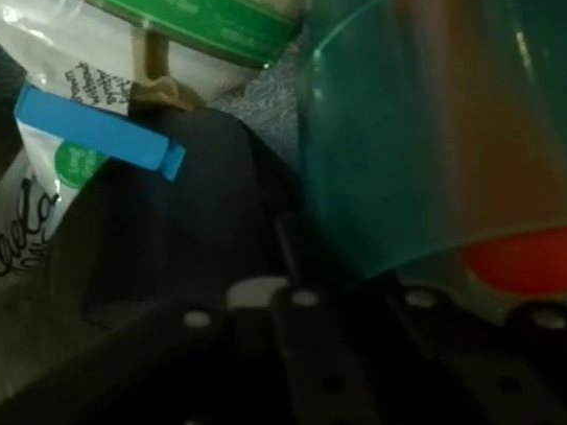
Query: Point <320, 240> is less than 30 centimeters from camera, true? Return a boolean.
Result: True
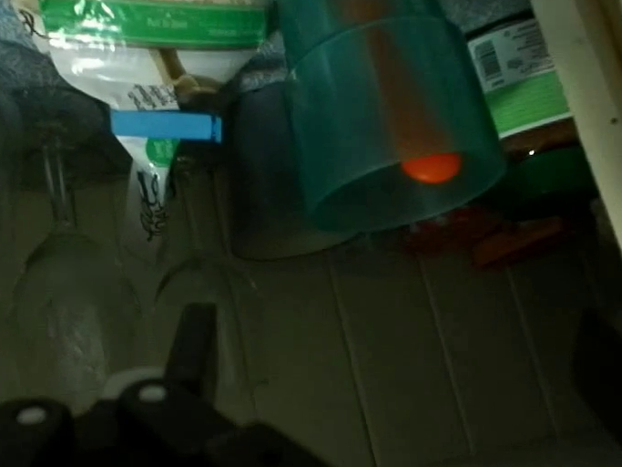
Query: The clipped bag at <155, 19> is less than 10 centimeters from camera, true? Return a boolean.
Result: False
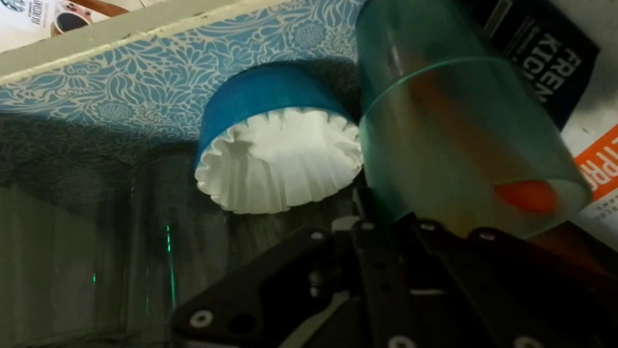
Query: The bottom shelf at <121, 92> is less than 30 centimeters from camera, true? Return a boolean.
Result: True
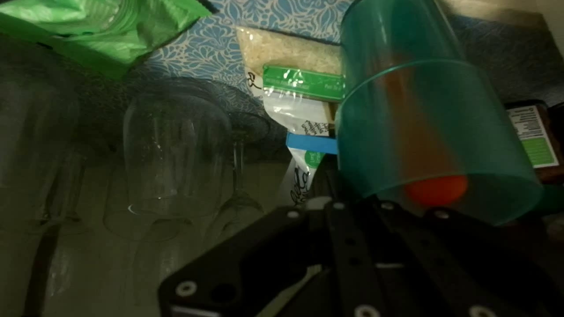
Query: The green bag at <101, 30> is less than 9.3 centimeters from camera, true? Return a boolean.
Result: False
